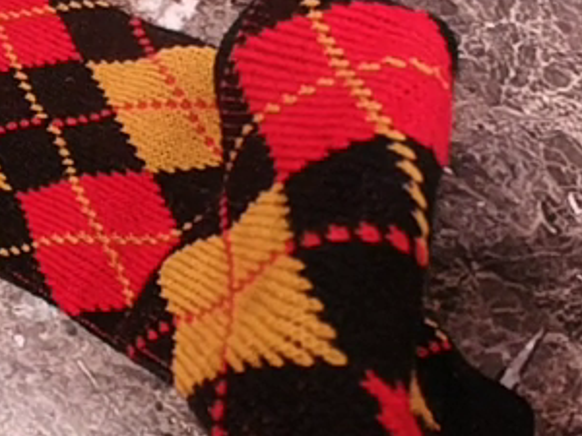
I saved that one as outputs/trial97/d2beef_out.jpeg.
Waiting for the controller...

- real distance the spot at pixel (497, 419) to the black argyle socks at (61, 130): 12.4 cm.
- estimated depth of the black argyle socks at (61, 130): 15.7 cm.
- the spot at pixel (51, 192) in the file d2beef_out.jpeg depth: 15.4 cm.
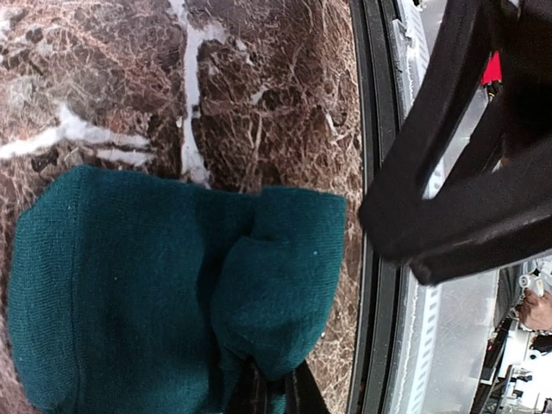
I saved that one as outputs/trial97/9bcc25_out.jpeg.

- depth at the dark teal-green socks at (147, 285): 7.5 cm.
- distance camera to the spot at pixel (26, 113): 6.0 cm.
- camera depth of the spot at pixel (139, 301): 7.3 cm.
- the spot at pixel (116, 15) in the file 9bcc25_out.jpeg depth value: 7.5 cm.
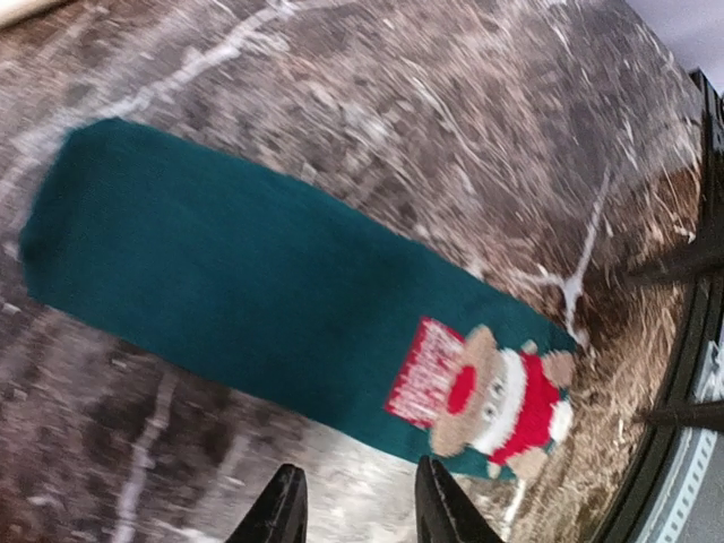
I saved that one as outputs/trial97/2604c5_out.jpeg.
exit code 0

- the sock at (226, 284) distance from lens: 13.5 cm.
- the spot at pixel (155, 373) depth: 13.0 cm.
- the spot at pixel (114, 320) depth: 12.6 cm.
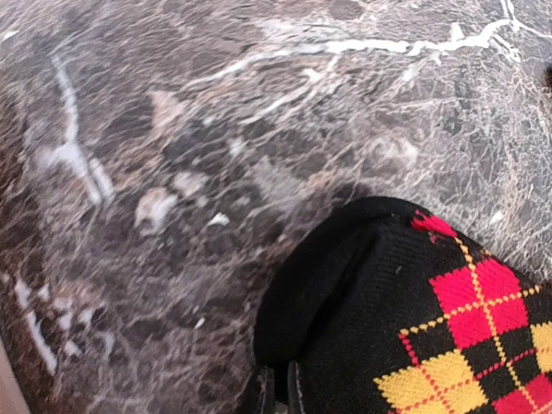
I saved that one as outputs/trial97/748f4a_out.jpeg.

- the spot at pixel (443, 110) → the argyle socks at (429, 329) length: 8.7 cm.
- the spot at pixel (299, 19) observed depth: 11.3 cm.
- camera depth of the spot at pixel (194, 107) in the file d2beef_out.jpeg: 15.8 cm.
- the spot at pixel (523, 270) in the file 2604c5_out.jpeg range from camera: 18.0 cm.
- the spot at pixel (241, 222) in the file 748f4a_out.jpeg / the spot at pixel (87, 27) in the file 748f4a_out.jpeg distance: 10.7 cm.
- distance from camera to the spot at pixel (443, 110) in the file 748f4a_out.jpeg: 11.6 cm.
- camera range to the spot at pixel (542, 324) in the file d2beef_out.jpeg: 15.4 cm.
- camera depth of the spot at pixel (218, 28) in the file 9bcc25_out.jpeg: 9.9 cm.
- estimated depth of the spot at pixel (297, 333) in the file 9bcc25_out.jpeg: 7.6 cm.
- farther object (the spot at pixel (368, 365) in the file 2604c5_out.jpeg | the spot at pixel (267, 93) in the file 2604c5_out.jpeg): The spot at pixel (267, 93) in the file 2604c5_out.jpeg.
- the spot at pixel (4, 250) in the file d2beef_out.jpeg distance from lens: 15.3 cm.
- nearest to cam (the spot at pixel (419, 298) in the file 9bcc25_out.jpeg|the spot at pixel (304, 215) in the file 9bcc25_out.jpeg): The spot at pixel (304, 215) in the file 9bcc25_out.jpeg.
